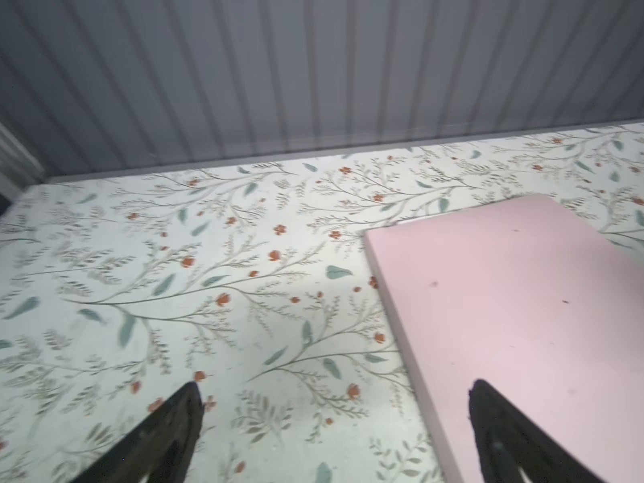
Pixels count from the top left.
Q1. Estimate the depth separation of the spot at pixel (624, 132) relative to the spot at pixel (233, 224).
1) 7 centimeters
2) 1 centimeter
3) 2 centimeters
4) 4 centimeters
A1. 1) 7 centimeters

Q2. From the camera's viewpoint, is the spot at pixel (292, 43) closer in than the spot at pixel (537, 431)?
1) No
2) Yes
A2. 1) No

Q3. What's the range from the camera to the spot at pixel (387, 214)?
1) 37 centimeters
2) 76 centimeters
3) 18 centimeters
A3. 1) 37 centimeters

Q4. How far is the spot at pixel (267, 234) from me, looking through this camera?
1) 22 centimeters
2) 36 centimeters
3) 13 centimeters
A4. 2) 36 centimeters

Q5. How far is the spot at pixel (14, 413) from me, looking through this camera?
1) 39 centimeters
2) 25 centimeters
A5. 2) 25 centimeters

